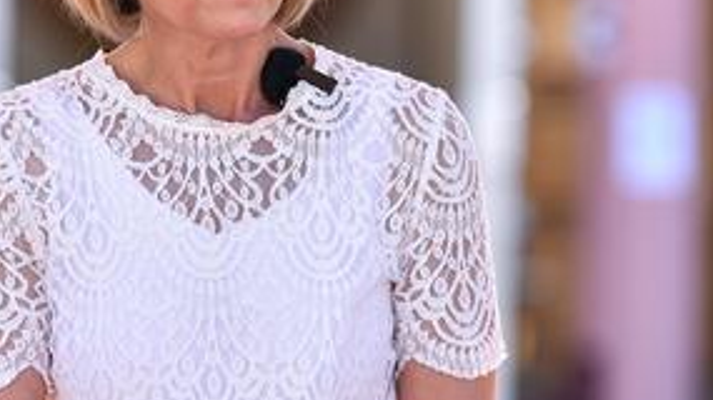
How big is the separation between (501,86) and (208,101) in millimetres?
9056

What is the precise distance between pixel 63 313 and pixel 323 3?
0.99 meters

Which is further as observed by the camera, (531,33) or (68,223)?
(531,33)

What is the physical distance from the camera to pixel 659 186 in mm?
15761

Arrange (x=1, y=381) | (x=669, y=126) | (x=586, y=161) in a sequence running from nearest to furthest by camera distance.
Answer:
1. (x=1, y=381)
2. (x=669, y=126)
3. (x=586, y=161)

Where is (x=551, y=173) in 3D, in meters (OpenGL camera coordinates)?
(0.78, 0.11, -23.79)

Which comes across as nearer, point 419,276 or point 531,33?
point 419,276

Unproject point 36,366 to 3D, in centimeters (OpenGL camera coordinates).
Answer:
(-31, -16, -575)

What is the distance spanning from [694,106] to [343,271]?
10201mm

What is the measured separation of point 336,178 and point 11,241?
1.06ft

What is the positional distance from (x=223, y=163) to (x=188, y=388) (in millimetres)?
236

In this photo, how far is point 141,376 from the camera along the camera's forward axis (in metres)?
5.68

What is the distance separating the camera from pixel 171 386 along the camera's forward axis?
569cm

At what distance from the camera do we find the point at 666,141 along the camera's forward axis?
15736 millimetres

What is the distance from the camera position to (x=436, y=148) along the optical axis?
585 centimetres

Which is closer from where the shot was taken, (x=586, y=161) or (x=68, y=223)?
(x=68, y=223)

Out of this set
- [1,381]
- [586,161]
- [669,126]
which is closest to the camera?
[1,381]

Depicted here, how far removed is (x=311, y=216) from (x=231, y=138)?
11 cm

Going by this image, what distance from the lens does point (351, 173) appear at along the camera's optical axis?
19.0 feet

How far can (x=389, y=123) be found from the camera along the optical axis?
19.2 ft

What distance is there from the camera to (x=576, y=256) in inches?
921

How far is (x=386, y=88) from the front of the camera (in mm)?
5899

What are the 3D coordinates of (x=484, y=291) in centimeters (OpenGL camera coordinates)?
(13, -9, -589)
